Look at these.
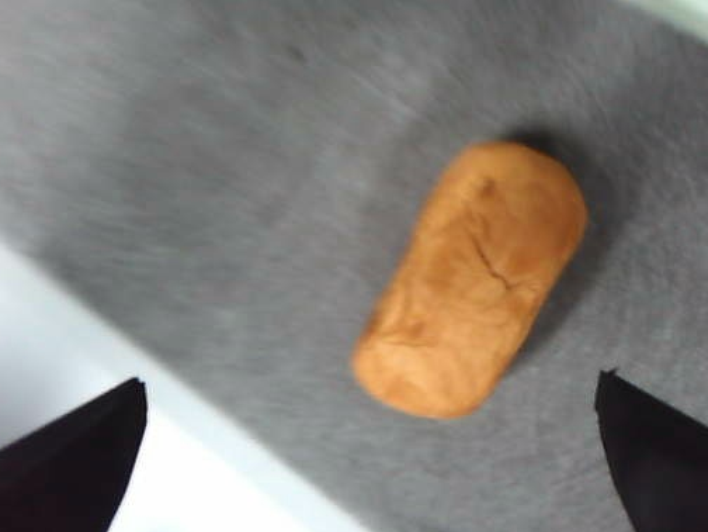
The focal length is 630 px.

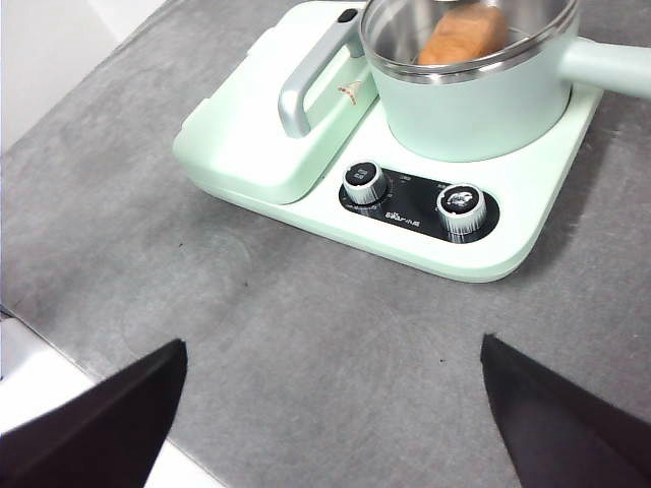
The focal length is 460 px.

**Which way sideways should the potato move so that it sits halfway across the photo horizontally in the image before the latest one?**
Left

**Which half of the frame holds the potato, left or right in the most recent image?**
Right

